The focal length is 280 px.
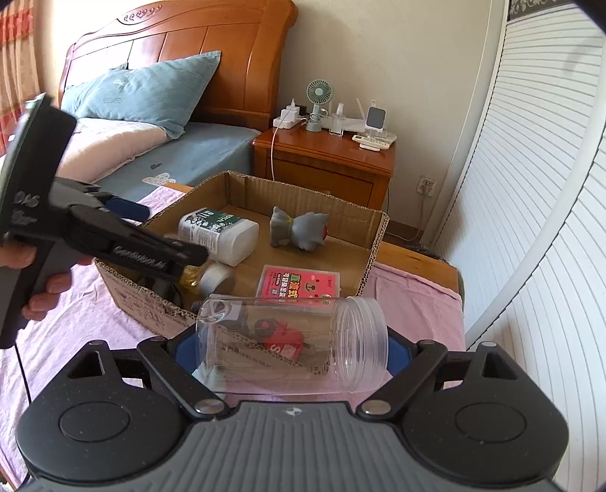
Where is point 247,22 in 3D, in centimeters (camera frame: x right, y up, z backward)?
(-18.7, 94.8, -81.7)

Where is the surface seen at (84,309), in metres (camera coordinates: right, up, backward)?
(-0.261, -0.061, -0.276)

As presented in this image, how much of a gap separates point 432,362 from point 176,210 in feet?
1.113

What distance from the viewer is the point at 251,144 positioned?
0.931 metres

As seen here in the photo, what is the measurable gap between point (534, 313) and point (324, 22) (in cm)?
121.1

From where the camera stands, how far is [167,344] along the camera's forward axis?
0.318 feet

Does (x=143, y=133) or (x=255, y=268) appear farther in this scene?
(x=143, y=133)

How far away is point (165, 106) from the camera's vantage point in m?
0.842

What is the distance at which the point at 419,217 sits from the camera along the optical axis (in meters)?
1.276

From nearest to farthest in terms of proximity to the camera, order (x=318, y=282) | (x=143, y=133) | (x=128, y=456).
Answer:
(x=128, y=456) → (x=318, y=282) → (x=143, y=133)

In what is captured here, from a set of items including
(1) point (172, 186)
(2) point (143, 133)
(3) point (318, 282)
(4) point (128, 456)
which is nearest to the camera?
(4) point (128, 456)

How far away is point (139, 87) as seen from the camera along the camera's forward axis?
838mm

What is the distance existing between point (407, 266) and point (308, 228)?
16.1cm

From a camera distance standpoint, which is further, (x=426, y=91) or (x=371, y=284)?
(x=426, y=91)

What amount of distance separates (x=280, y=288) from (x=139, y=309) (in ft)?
0.483

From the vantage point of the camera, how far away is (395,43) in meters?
0.821

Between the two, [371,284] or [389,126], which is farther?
[389,126]

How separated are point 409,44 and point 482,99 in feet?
1.195

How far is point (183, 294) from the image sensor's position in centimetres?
28.8

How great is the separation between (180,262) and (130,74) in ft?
4.149

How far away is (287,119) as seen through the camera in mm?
972

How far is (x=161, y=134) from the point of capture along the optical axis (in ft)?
2.748

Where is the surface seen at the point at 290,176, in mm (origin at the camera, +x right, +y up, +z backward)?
(-13, 286, -933)
